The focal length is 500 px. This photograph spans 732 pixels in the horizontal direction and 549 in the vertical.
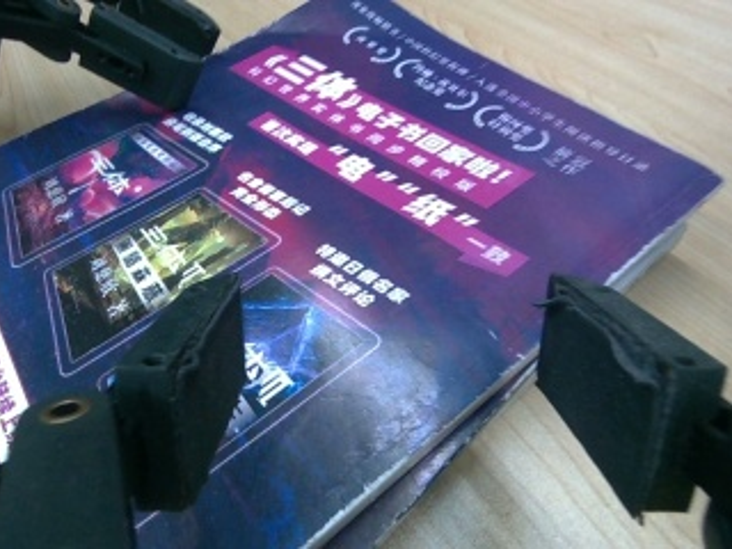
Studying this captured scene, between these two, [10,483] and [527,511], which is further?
[527,511]

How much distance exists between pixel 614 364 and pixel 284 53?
192 mm

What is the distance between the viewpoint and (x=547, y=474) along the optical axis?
0.139 metres

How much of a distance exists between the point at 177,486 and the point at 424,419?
2.59 inches

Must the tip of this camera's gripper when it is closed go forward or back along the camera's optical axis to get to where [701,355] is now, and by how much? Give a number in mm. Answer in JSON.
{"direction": "back", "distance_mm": 44}

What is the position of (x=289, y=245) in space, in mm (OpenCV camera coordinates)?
(-24, -9, 153)

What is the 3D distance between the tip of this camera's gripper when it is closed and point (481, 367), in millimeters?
32

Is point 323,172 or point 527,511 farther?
point 323,172

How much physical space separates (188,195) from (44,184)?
0.193ft

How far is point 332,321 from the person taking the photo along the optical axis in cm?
13.6

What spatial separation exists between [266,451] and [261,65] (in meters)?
0.164

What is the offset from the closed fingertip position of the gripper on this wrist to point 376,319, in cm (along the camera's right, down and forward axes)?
(-0.3, 0.6, 2.3)

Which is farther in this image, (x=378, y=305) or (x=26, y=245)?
(x=26, y=245)

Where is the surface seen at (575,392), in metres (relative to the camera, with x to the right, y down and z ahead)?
(0.036, 0.020, 0.086)

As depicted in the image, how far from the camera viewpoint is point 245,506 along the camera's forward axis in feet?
0.360

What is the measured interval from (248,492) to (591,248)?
0.112 m

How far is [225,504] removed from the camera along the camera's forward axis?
0.110 metres

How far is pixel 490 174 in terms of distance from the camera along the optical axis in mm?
164

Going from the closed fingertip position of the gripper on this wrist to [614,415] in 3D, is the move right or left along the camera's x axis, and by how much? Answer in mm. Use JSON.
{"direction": "right", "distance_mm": 32}

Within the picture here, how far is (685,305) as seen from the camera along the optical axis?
0.167 m

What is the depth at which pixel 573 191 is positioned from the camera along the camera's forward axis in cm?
15.8

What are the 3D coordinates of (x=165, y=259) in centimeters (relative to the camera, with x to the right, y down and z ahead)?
(-6.3, -0.5, 15.4)

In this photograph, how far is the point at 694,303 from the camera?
0.167 m

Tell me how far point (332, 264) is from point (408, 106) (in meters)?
0.077

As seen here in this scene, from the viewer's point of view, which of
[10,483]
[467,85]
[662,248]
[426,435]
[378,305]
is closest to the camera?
[10,483]

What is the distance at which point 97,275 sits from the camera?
152 millimetres

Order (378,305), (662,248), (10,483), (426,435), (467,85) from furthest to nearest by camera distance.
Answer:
(467,85), (662,248), (378,305), (426,435), (10,483)
